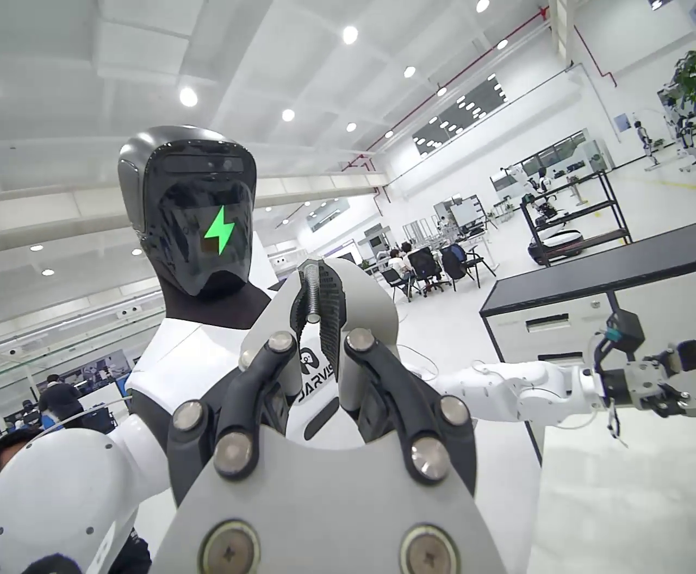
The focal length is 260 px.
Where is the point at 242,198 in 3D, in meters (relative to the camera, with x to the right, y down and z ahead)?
(-0.129, -0.113, 0.370)

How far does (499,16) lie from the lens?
4.12 meters

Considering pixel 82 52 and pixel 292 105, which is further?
pixel 292 105

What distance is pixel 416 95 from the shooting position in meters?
5.45

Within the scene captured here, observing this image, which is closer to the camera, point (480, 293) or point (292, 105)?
point (480, 293)

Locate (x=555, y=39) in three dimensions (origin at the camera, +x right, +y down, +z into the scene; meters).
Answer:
(4.239, -4.511, 4.280)

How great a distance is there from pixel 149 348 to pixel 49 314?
21.793ft

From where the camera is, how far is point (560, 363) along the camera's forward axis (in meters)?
0.74

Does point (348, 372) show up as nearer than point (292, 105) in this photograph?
Yes

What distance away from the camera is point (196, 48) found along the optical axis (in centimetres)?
288.6

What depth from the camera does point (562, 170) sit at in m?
4.72

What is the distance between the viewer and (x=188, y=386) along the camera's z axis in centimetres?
28.6

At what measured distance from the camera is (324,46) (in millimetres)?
3564

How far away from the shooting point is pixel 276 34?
3138 mm

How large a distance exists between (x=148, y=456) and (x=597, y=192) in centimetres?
573.8

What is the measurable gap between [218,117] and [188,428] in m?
4.85

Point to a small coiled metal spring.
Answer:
(311,297)

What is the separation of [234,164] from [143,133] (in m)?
0.10
